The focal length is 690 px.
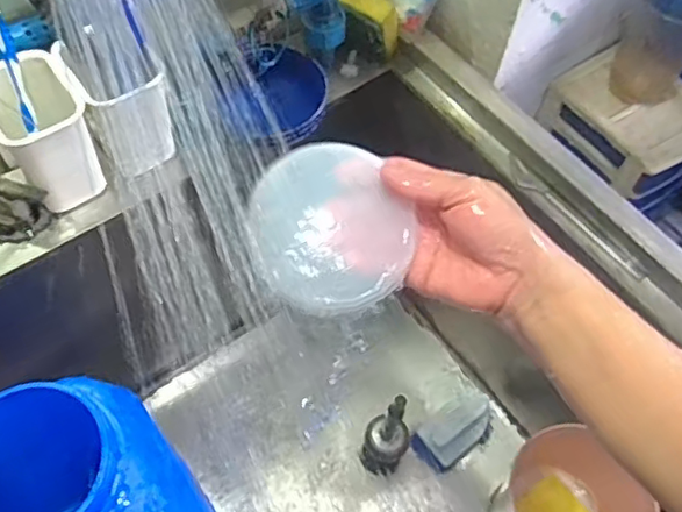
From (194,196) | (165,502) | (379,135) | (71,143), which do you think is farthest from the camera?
(379,135)

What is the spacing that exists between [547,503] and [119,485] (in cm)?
53.1

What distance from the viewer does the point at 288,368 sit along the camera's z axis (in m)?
0.951

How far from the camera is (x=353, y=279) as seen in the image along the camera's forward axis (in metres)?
0.426

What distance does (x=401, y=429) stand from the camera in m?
0.855

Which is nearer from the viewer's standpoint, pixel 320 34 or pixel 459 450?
pixel 320 34

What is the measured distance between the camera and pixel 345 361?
97.3cm

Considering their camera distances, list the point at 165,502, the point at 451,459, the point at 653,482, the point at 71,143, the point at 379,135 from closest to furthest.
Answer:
the point at 653,482 < the point at 165,502 < the point at 71,143 < the point at 379,135 < the point at 451,459

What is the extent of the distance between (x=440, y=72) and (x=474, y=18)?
64mm

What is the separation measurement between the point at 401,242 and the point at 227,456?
1.892ft

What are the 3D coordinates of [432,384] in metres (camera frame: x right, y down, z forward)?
(0.131, 0.183, 1.003)

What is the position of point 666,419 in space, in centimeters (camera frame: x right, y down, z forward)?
(17.8, 8.9, 38.6)

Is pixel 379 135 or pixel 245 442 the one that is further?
pixel 245 442

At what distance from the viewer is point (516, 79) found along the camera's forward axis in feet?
2.530

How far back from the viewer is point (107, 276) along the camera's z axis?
26.17 inches

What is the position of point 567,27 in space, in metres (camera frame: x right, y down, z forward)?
(0.251, -0.255, 0.763)

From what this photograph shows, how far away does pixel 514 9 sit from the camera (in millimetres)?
649

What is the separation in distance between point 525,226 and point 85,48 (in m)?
0.397

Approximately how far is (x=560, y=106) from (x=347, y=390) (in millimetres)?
472

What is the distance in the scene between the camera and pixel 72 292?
0.665 m

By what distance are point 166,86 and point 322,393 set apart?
503mm

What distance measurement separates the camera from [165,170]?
2.114ft

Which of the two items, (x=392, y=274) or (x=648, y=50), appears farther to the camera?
(x=648, y=50)
